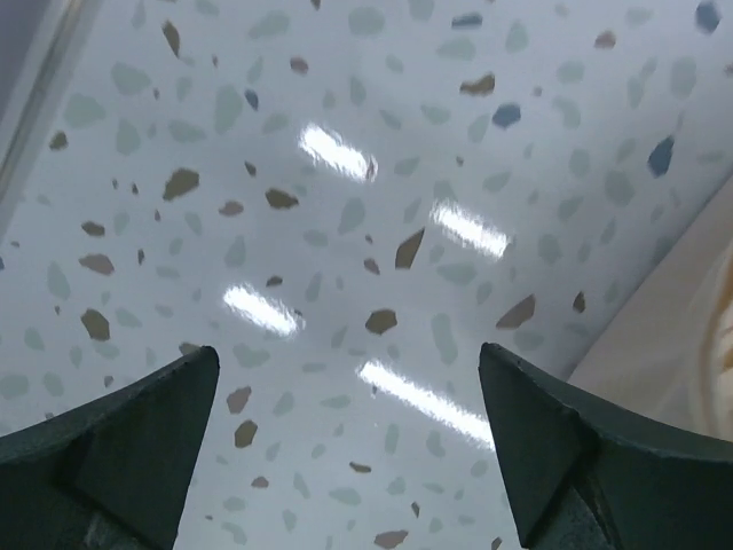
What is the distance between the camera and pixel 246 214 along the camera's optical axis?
25.7 centimetres

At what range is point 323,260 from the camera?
260 mm

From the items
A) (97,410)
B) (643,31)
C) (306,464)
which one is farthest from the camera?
(306,464)

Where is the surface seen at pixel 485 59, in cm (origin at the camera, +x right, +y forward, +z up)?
(6.0, 24.0, 11.9)

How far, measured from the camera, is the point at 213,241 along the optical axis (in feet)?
0.854

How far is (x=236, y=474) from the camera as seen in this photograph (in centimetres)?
28.3

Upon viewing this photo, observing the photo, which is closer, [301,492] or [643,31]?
[643,31]

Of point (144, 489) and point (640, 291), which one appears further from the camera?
point (640, 291)

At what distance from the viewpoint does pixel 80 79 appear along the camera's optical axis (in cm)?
24.9

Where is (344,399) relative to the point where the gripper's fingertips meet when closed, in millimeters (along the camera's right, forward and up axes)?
(-10, 124, -49)

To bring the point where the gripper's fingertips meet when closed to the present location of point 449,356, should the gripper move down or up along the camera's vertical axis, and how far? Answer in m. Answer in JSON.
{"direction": "down", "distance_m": 0.022}

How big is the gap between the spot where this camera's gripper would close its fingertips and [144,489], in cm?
7.0

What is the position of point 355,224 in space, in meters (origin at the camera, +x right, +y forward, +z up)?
(-0.011, 0.256, 0.031)

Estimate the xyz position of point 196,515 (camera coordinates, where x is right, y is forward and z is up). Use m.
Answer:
(-0.116, 0.288, -0.154)

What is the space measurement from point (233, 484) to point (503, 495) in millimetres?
172

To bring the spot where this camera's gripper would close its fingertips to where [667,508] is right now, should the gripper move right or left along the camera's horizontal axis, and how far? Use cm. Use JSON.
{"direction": "right", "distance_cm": 4.6}

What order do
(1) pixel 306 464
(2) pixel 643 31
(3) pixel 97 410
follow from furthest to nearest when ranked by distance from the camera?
(1) pixel 306 464, (2) pixel 643 31, (3) pixel 97 410

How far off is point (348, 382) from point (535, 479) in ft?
0.586

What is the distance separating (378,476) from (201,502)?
11.7 cm

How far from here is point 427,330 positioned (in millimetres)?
264

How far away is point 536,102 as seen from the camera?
0.243m

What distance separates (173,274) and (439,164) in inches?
6.61

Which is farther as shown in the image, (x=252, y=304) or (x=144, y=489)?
(x=252, y=304)

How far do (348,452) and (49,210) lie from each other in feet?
0.757

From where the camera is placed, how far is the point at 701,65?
9.35 inches

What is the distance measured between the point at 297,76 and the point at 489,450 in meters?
0.248

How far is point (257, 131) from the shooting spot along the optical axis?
0.820ft
